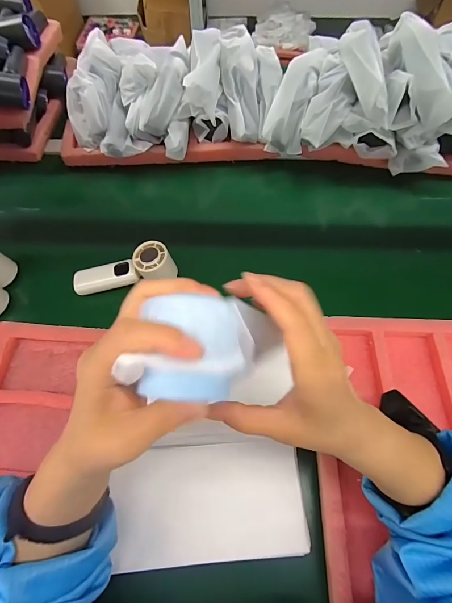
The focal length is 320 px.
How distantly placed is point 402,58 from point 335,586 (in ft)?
2.549

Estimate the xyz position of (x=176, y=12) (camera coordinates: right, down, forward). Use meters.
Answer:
(-0.322, -1.894, 2.109)

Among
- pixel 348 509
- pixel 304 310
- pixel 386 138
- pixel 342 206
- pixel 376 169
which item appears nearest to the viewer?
pixel 304 310

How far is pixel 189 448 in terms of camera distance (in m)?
0.425

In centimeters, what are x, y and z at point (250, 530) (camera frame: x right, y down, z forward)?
(3.0, 28.0, 39.3)

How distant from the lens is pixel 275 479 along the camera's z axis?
416 millimetres

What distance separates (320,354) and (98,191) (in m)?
0.734

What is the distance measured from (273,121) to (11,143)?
0.521 meters

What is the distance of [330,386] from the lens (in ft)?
0.675

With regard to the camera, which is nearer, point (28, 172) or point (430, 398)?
point (430, 398)

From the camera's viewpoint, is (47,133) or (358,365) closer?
(358,365)

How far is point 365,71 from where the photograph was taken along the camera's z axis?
519mm

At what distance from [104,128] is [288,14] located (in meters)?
2.121

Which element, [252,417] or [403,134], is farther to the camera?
[403,134]

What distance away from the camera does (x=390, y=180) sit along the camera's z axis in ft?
2.147

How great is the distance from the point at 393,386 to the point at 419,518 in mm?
173

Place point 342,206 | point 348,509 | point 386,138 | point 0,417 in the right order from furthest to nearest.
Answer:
point 342,206 → point 386,138 → point 0,417 → point 348,509

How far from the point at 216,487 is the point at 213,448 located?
0.046 m

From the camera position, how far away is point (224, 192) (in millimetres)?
758

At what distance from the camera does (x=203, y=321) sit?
16.7 centimetres

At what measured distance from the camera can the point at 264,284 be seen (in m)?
0.198

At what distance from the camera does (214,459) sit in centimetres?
42.6

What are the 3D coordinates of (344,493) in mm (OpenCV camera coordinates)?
(135, 218, 364)
